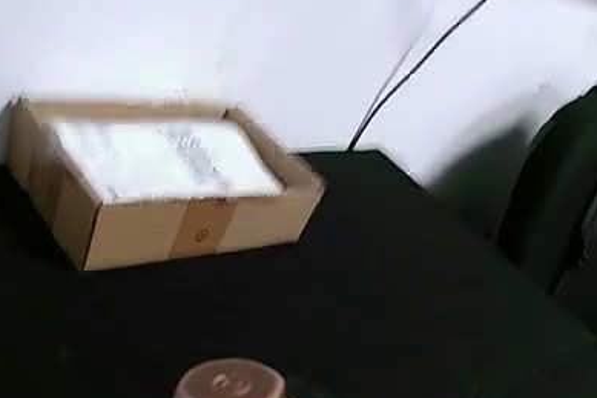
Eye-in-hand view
**Question:** how long is the cardboard box at column 102, row 234
[centimeters] A rough figure will do. Tell me briefly.
**Answer:** I'd put the cardboard box at column 102, row 234 at 20cm.

**Question:** I want to know how far the cardboard box at column 102, row 234 is from the camera. [centimeters] A rough figure will do. Tell me briefly.
**Answer:** Its depth is about 39cm.

